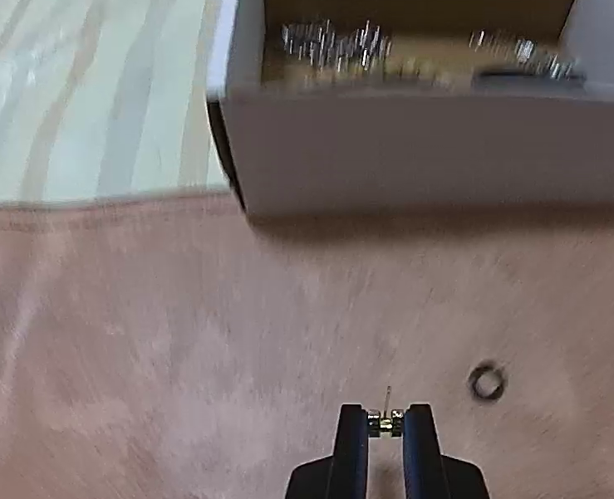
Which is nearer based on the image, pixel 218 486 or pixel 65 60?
pixel 218 486

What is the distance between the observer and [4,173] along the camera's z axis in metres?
0.218

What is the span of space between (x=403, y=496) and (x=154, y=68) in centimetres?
22.5

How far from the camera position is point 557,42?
245 millimetres

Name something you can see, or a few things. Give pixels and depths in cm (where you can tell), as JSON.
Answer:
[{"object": "small gold earring", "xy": [385, 423]}, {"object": "striped cloth", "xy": [61, 70], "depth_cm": 25.0}, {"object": "pink cloth", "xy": [128, 428], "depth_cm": 16.2}, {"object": "dark ring", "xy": [486, 383]}, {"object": "open white cardboard box", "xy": [443, 154], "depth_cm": 16.5}]

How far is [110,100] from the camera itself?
0.771 feet

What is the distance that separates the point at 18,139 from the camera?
0.746 ft

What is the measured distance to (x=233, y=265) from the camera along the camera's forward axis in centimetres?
18.9

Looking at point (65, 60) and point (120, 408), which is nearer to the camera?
point (120, 408)

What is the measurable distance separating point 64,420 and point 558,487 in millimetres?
176

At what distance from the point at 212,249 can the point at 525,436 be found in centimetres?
13.3

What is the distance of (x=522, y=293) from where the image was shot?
0.179m

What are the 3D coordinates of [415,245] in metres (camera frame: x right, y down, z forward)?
(0.041, -0.002, 0.190)

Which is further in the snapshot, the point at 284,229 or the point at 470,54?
the point at 470,54

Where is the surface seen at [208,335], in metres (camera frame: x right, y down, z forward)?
(-0.035, 0.030, 0.177)

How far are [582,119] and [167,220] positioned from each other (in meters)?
0.158

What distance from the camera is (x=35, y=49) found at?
0.864ft

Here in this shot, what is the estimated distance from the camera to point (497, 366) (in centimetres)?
16.6
